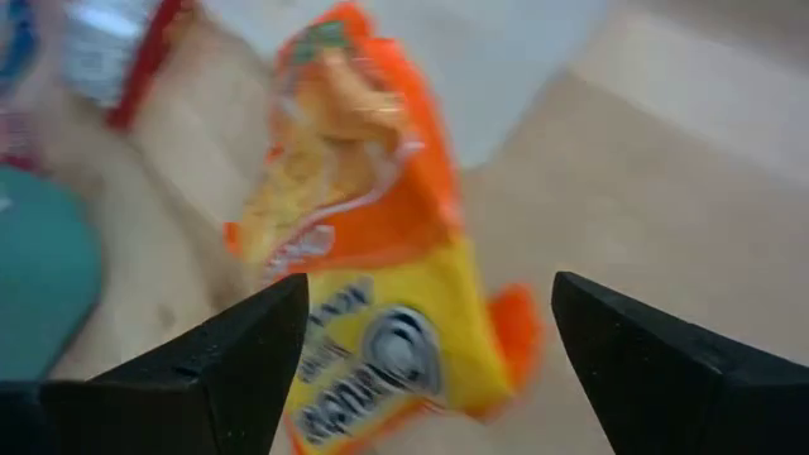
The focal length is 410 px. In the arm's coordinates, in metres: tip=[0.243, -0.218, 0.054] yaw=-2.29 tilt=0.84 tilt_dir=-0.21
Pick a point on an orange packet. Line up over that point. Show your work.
Orange packet: at (367, 253)
Going straight down, the gripper lands at: (442, 294)
Offset right in the picture ~ -0.018 m
Offset up in the picture ~ 0.011 m
Picture right, in the arm's axes = (cos(yaw), sin(yaw)) = (cos(-2.29), sin(-2.29)) = (-0.659, -0.752)
Picture up, in the arm's axes = (-sin(yaw), cos(yaw)) = (0.752, -0.659)
Move = offset right * picture right + offset up * picture up = -0.018 * (-0.659, -0.752) + 0.011 * (0.752, -0.659) = (0.020, 0.006) m
Target = tip + move = (0.243, -0.218) + (0.020, 0.006) = (0.263, -0.212) m
Length of the move = sqrt(0.020**2 + 0.006**2) = 0.021 m
Already lined up (within 0.02 m)? 0.021 >= 0.02, so no
